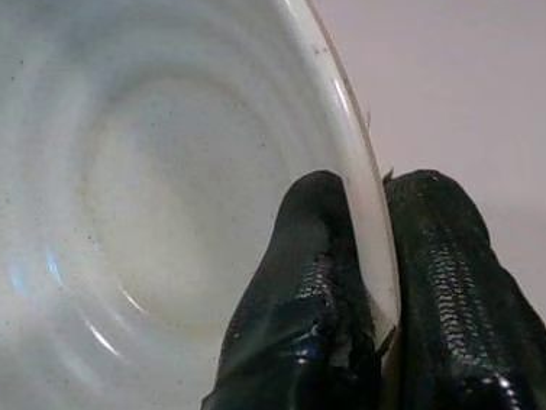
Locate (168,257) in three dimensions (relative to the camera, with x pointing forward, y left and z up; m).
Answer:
(0.150, 0.025, -0.013)

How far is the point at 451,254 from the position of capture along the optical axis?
0.219 feet

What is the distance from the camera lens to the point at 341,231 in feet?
0.23

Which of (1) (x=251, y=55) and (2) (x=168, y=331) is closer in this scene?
(1) (x=251, y=55)

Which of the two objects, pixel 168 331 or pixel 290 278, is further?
pixel 168 331

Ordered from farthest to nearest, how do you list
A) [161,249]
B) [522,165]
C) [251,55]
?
[522,165] > [161,249] > [251,55]

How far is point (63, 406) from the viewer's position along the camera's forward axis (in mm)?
159

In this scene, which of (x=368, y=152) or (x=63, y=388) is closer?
(x=368, y=152)

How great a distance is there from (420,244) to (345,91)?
2.0cm

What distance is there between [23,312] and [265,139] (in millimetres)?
88

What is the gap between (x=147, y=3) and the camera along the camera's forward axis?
12.1cm

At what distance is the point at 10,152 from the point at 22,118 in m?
0.01

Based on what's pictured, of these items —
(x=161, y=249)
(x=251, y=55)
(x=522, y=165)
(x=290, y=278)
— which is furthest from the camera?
(x=522, y=165)

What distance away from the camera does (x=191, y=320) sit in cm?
15.0

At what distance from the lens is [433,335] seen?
62mm

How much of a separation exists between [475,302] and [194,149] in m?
0.09

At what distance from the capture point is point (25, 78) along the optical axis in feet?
0.48

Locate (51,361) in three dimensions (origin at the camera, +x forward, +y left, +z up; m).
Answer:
(0.161, 0.057, -0.040)

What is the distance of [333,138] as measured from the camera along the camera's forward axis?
69mm

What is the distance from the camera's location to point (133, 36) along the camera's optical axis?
5.10 inches

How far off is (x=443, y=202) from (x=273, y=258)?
2.3 cm

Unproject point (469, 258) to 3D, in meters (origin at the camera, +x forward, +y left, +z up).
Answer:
(0.066, -0.022, -0.006)

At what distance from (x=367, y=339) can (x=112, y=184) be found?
10.3 cm
